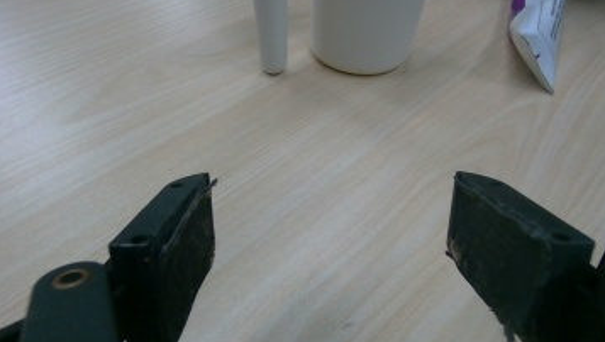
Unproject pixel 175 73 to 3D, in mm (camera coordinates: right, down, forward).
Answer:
(-84, -64, 241)

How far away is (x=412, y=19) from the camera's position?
8.81 inches

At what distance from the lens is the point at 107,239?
155mm

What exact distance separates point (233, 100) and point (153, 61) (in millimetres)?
73

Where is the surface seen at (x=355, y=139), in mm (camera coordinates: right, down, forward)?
(29, -17, 204)

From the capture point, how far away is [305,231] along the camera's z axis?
0.531ft

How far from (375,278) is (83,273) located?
0.11 metres

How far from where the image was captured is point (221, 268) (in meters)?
0.15

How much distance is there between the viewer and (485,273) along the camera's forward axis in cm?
8.4

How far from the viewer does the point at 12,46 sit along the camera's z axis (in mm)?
258

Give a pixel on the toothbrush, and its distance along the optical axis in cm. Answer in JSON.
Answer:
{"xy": [270, 17], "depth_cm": 20.9}

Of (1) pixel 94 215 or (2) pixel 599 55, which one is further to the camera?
(2) pixel 599 55

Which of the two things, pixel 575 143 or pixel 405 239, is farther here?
pixel 575 143

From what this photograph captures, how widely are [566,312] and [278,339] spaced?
9.2 centimetres

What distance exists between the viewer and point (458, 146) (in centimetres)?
20.3

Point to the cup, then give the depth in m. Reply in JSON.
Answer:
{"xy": [368, 12], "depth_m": 0.212}

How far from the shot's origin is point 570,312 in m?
0.07

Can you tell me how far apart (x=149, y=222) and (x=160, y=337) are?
0.02 metres

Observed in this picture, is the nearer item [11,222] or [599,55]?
[11,222]
